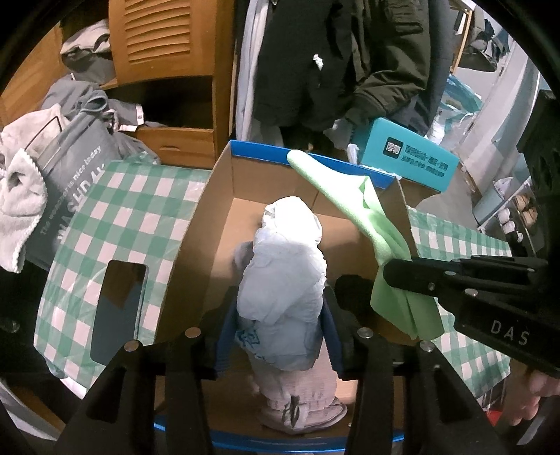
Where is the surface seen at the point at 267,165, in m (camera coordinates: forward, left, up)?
(0.270, 0.015, 0.092)

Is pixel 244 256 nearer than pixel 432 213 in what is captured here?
Yes

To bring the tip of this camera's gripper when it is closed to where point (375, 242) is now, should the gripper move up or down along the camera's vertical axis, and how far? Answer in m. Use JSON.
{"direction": "up", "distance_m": 0.030}

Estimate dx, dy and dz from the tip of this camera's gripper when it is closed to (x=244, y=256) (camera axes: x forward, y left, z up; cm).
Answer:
(7.8, 3.4, 1.5)

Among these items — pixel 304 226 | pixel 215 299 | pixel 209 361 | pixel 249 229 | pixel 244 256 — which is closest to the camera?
pixel 209 361

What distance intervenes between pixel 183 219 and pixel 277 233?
25.1cm

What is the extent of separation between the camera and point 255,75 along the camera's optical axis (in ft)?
1.488

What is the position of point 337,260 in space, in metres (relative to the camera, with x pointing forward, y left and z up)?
(0.304, -0.085, -0.036)

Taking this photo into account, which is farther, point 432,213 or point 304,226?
point 432,213

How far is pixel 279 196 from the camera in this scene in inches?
12.59

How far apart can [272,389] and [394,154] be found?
57.1 cm

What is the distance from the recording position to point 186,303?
191 millimetres

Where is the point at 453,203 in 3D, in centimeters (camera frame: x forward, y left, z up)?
(105.7, -115.5, 21.7)

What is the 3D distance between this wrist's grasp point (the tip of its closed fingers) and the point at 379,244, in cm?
7.5

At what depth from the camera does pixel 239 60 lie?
46.1cm

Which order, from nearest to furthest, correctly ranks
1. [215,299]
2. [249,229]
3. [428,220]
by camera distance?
1. [215,299]
2. [249,229]
3. [428,220]

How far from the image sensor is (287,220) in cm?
11.2

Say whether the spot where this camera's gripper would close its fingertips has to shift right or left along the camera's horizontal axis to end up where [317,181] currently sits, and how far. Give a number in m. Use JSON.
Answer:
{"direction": "right", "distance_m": 0.027}

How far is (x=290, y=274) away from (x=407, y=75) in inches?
21.51

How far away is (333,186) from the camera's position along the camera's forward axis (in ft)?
0.458

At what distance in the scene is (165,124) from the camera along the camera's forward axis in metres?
0.709

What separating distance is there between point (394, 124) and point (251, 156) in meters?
0.406

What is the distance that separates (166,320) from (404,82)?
0.624m

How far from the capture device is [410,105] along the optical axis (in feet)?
1.380

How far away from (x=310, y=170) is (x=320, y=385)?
0.180 m

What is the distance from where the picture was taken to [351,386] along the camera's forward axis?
214mm

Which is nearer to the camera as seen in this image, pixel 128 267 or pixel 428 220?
pixel 128 267
